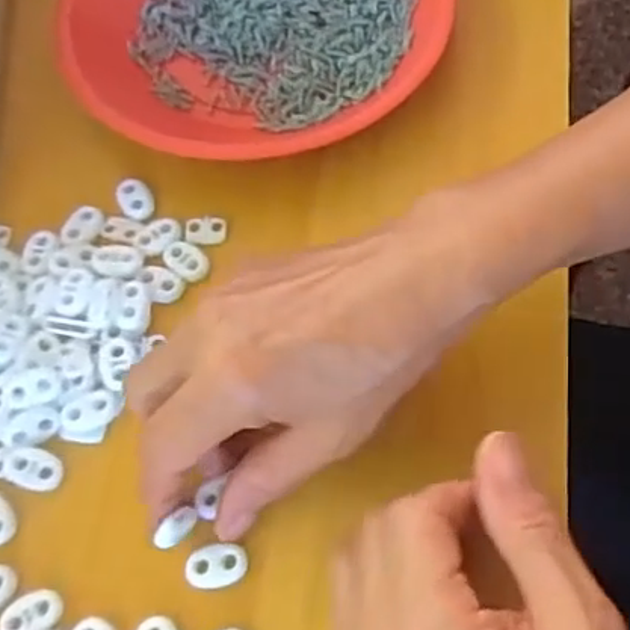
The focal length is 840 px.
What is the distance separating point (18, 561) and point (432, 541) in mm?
169

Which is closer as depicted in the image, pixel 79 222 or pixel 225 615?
pixel 225 615

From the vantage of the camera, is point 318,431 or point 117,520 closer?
point 318,431

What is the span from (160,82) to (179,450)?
0.219 metres

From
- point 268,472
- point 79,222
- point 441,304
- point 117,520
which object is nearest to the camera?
point 441,304

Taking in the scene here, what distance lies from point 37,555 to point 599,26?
1.014m

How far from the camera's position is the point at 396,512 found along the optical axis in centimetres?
27.5

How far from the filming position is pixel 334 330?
28.6cm

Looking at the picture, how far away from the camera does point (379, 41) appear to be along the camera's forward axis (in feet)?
1.378

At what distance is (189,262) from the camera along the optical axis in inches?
15.23

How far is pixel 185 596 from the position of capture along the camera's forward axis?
33.0 centimetres

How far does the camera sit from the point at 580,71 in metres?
1.039

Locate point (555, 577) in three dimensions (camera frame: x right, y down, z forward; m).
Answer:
(0.072, 0.078, 0.247)

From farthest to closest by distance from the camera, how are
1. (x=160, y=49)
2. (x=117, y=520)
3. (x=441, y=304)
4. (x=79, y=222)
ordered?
(x=160, y=49) > (x=79, y=222) > (x=117, y=520) > (x=441, y=304)

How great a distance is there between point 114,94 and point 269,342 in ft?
0.627

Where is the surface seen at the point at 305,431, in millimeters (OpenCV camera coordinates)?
(-2, 40, 299)

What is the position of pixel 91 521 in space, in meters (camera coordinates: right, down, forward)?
(-0.085, 0.079, 0.347)

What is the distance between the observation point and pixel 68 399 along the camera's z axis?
1.192 feet

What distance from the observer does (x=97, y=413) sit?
14.24 inches

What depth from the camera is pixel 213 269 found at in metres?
0.388

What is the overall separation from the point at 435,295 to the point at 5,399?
0.609 feet

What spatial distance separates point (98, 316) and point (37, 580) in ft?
0.347

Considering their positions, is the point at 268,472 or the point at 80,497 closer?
the point at 268,472
